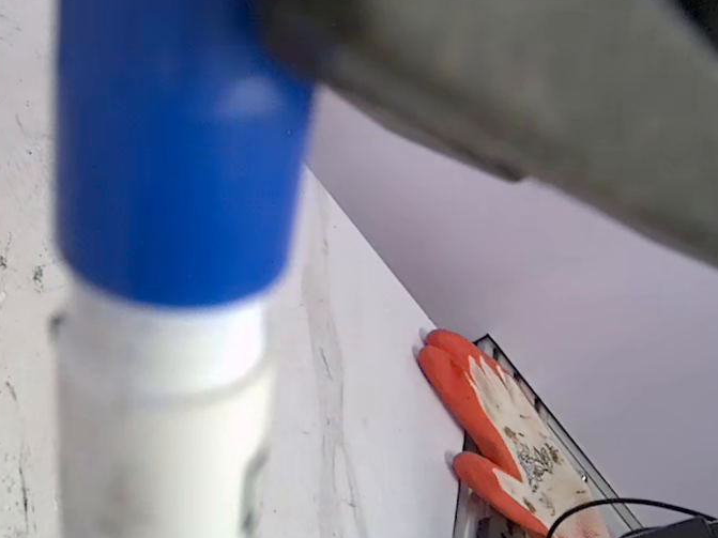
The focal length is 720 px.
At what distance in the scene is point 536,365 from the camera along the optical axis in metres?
0.76

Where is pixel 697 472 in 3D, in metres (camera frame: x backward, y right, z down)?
(-0.789, 0.289, 0.167)

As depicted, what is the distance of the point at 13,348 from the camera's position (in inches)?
11.69

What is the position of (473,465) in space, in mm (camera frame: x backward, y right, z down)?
(-567, 71, 127)

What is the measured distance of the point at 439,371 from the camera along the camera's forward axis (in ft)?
2.00

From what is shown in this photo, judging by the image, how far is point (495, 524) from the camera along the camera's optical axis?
56.6cm

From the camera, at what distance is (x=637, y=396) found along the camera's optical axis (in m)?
0.76

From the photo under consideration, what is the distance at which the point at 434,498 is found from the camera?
53.1 cm

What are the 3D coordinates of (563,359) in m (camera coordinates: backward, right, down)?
(-0.754, 0.174, 0.074)

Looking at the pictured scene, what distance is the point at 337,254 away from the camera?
0.59m

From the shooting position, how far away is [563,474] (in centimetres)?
65.5

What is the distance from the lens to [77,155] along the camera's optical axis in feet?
0.11
